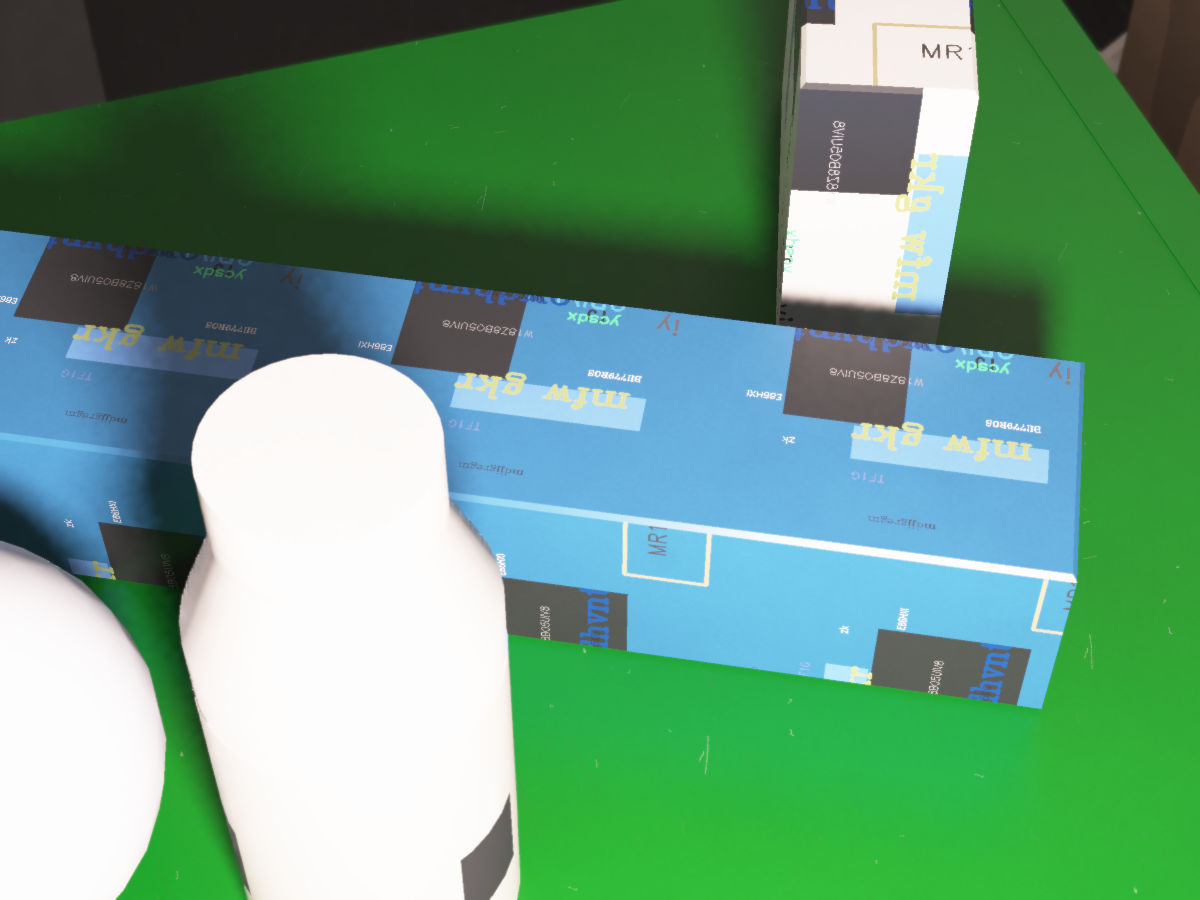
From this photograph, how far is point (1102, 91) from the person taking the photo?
45.9 centimetres

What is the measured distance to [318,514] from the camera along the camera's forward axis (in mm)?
253

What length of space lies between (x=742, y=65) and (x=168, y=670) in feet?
0.613

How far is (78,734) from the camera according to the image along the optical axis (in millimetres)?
295

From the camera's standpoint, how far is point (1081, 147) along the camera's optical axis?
1.471 feet

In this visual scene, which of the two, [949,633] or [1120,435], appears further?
[1120,435]

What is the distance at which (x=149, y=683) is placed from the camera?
31.7 cm

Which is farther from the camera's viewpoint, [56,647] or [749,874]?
[749,874]

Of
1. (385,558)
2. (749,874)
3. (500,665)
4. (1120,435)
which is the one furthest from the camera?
(1120,435)

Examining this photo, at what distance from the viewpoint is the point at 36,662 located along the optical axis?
294 millimetres

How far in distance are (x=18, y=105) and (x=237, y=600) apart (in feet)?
7.833

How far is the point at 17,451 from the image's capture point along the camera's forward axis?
0.352 metres

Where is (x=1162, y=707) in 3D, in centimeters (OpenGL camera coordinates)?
(9.3, -4.3, -36.0)

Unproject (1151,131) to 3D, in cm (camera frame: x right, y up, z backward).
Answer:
(11.4, 6.6, -45.1)

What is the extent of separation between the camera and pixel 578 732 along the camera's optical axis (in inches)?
14.05

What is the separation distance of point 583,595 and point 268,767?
0.089 meters

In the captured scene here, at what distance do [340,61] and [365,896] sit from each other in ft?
0.725
